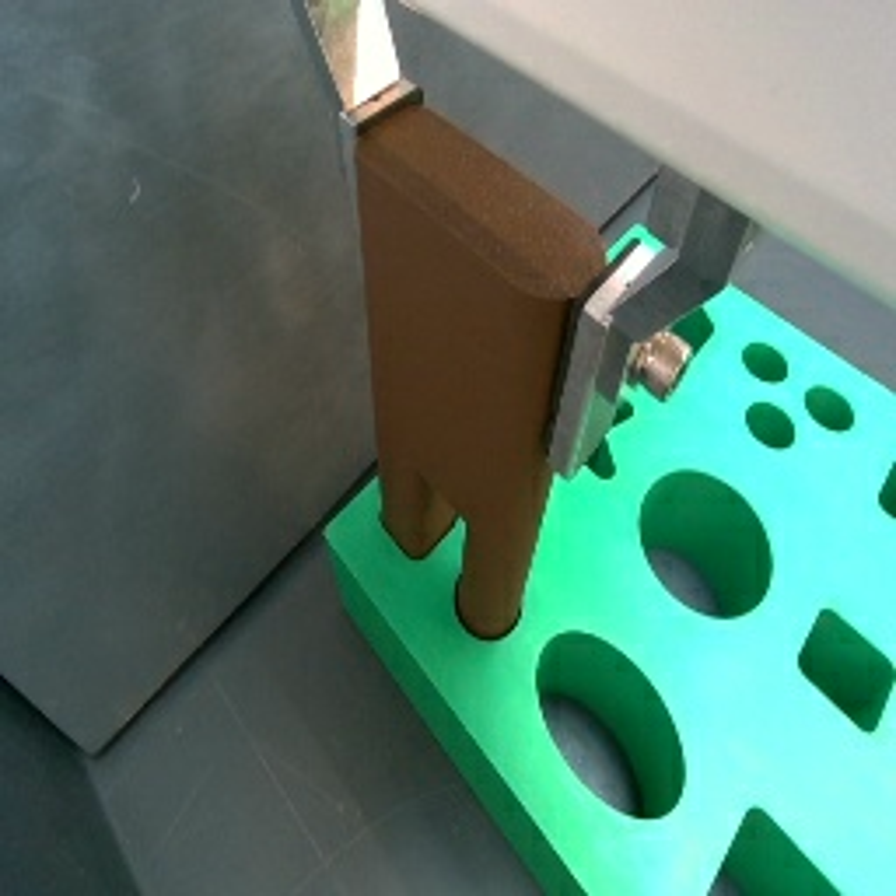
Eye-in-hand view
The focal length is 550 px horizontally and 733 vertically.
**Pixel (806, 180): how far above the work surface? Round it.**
0.22m

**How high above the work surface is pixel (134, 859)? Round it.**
0.00m

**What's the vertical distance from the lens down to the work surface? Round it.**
0.25m

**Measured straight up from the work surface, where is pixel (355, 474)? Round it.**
0.00m

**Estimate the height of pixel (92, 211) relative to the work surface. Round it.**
0.13m

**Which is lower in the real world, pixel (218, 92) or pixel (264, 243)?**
Pixel (264, 243)

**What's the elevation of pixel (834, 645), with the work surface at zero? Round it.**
0.04m

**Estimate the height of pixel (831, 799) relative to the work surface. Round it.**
0.05m

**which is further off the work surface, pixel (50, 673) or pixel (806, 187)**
Pixel (806, 187)

